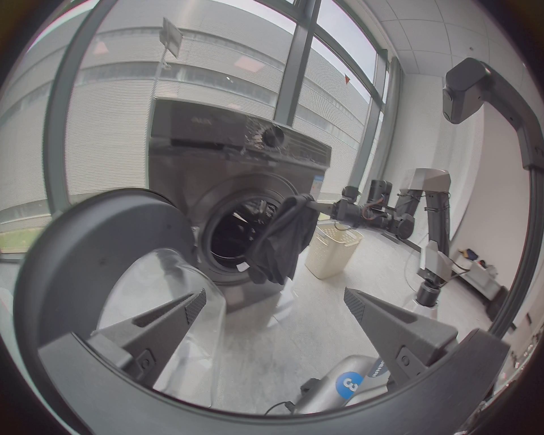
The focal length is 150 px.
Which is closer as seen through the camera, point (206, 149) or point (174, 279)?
point (174, 279)

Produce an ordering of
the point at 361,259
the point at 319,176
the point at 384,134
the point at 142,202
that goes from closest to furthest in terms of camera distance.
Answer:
the point at 142,202, the point at 319,176, the point at 361,259, the point at 384,134

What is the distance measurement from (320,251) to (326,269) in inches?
6.01

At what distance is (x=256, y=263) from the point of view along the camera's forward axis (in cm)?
37.1

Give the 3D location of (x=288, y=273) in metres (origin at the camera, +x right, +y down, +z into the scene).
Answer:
(0.047, 0.154, 0.384)

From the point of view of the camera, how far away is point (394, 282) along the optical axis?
3.564 feet

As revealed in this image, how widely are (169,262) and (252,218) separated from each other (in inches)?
26.15

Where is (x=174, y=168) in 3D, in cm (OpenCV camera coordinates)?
(-21.2, -10.7, 28.0)

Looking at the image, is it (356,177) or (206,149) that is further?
(356,177)

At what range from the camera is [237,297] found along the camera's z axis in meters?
0.62

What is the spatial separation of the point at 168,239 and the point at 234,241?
0.45 metres

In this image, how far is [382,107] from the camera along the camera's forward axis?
1511mm

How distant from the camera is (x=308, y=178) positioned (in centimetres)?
52.3

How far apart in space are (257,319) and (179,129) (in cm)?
83.2

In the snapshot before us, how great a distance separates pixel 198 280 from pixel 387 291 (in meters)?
1.45

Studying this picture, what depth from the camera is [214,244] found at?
2.045 feet

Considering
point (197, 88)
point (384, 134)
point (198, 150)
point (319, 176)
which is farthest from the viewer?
point (384, 134)

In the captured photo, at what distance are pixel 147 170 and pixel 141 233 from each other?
0.652 ft

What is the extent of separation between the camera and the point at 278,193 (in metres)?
0.49

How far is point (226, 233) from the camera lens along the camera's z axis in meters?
0.69

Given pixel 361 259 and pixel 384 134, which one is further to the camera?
pixel 384 134

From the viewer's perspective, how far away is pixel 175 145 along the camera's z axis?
0.26 metres

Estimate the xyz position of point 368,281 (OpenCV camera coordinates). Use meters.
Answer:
(0.849, 0.559, 1.075)
